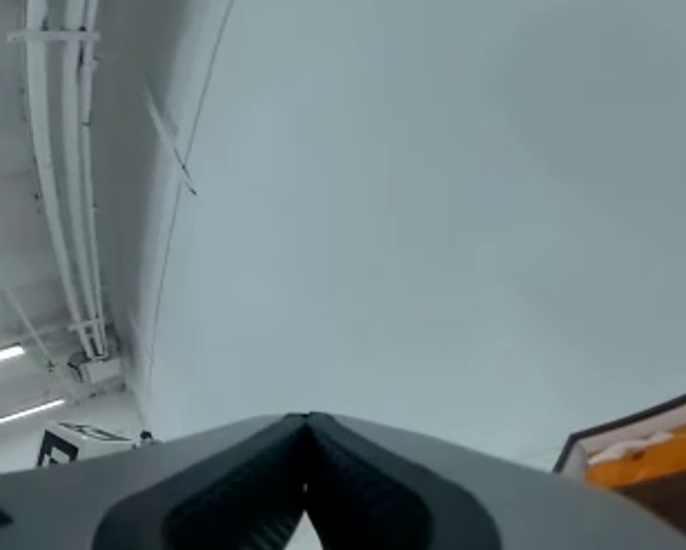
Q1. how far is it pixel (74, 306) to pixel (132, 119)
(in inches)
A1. Estimated: 82.8 inches.

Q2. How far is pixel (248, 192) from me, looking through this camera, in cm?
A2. Looks like 105.4 centimeters.

